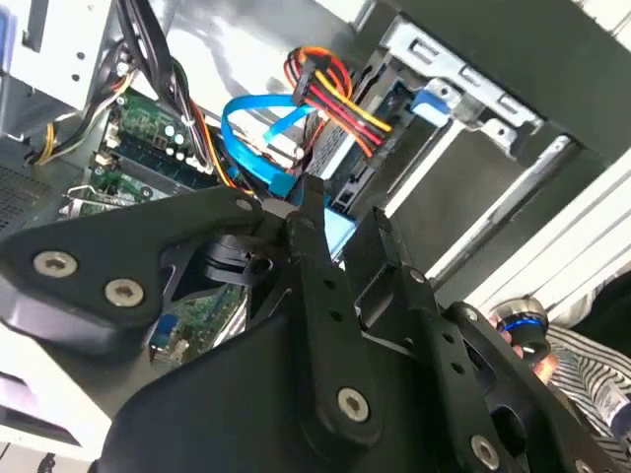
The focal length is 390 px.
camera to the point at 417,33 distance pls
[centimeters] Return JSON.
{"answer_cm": 15}

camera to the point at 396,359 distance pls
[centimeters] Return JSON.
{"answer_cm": 9}

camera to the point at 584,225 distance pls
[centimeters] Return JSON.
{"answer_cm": 40}

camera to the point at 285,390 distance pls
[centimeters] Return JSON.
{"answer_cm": 7}

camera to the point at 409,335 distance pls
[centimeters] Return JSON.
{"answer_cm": 10}

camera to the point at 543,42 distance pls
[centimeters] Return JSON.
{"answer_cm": 15}

